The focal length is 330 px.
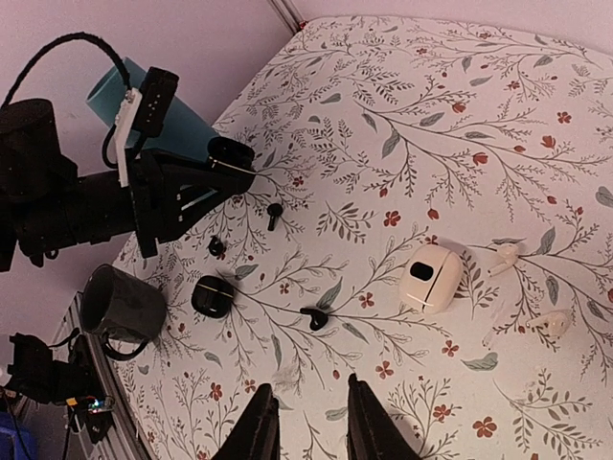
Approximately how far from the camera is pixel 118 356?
0.309m

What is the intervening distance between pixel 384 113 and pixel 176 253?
1.079 feet

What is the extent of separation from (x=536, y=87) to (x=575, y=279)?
213mm

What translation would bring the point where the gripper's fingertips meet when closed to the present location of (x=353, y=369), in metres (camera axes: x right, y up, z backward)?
(0.037, -0.064, -0.157)

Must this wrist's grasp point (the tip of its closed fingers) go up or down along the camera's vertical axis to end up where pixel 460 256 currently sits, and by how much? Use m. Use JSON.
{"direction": "up", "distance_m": 0.029}

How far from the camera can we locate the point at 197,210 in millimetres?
282

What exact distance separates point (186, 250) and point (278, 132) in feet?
0.673

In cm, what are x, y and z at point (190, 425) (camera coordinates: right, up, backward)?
(-12.8, -21.5, -29.6)

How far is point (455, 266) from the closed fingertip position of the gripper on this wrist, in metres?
0.176

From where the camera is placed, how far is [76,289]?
0.556 metres

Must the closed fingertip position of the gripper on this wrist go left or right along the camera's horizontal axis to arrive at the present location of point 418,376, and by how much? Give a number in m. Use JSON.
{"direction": "right", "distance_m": 0.083}

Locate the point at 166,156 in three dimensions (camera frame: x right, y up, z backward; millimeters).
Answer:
(-128, 65, -273)

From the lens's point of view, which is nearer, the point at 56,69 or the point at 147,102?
the point at 147,102

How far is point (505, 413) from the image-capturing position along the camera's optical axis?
7.01 inches

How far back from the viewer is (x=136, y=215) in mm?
222

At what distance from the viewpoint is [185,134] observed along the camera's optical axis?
362mm

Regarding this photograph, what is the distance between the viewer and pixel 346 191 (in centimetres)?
33.7

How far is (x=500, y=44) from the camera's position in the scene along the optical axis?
32.1 centimetres

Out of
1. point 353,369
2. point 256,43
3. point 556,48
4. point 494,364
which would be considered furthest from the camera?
point 256,43

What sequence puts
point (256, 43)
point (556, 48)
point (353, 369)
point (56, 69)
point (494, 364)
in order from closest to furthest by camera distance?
1. point (494, 364)
2. point (353, 369)
3. point (556, 48)
4. point (56, 69)
5. point (256, 43)

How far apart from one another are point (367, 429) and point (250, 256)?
0.301 metres

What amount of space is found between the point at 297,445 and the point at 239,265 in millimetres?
201

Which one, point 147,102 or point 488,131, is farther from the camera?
point 488,131

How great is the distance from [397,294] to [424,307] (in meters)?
0.037

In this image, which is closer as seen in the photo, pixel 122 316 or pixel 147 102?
pixel 147 102

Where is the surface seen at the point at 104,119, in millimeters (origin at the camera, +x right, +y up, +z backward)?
(-229, 123, -306)

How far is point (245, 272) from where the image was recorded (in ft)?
1.161
